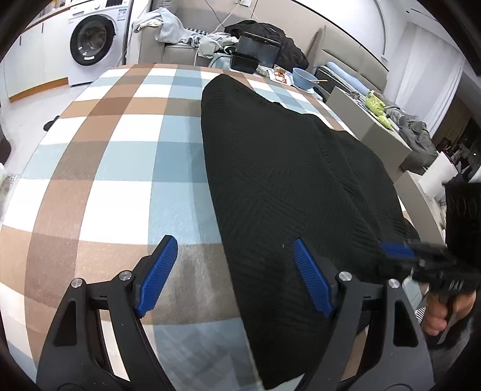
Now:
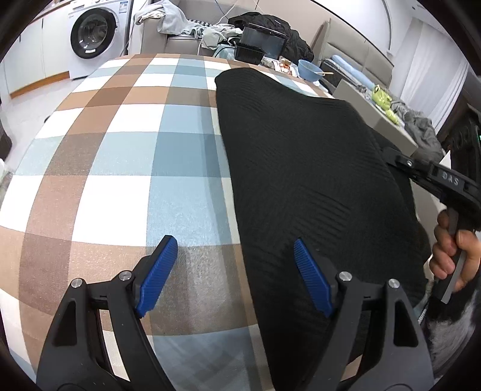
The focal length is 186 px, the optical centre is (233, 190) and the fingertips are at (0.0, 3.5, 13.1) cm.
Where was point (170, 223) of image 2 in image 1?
[170, 224]
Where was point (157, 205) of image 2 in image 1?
[158, 208]
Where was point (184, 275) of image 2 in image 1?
[182, 270]
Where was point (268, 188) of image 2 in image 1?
[247, 194]
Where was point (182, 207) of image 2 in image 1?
[181, 209]
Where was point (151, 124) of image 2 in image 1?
[151, 134]
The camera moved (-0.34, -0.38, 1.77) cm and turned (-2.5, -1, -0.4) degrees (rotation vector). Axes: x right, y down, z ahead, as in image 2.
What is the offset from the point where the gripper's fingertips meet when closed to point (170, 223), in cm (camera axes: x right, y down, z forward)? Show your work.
Match in image 1: (170, 224)
Lens distortion: small
Without the rotation = (170, 224) rotated by (2.5, 1, 0.4) degrees = (174, 215)
Parallax in y = 215 − 223 = -8 px, too small to triangulate
Estimated depth ≈ 14.5 cm
Right of the camera ≈ -5.2 cm
Down from the camera ≈ 2.8 cm
Offset = (right, down, depth) − fingertips = (-5.2, 2.8, 14.5) − (0.0, 3.5, 13.1) = (-5.2, -0.7, 1.4) cm
Between the fingers? no
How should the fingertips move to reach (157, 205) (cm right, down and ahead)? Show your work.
Match in image 1: (158, 208)
Lens distortion: small
Without the rotation = (158, 208) rotated by (2.5, 1, 0.4) degrees = (162, 199)
Parallax in y = 199 − 205 = -6 px, too small to triangulate
Estimated depth ≈ 15.1 cm
Right of the camera ≈ -6.6 cm
Down from the camera ≈ 1.3 cm
Offset = (right, down, depth) − fingertips = (-6.6, 1.3, 15.1) − (0.0, 3.5, 13.1) = (-6.6, -2.2, 2.0) cm
Between the fingers? no
